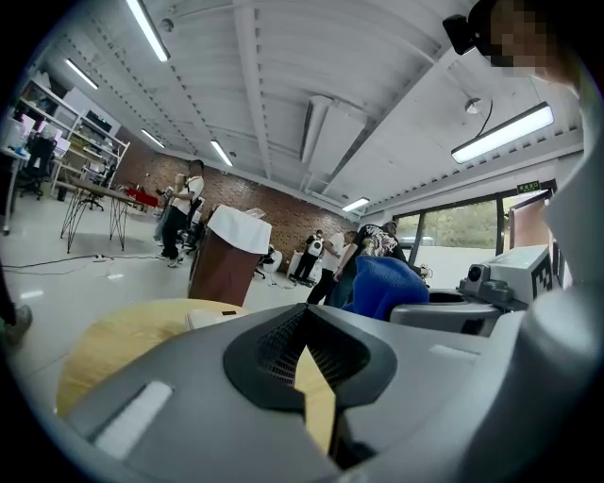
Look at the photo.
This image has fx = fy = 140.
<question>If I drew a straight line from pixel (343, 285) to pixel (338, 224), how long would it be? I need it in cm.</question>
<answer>345.3 centimetres.</answer>
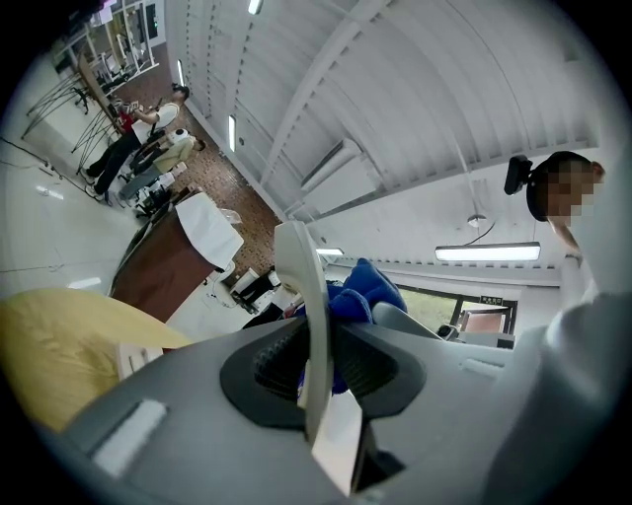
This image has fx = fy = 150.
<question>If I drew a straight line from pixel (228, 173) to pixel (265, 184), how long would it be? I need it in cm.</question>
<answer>113.4 centimetres.</answer>
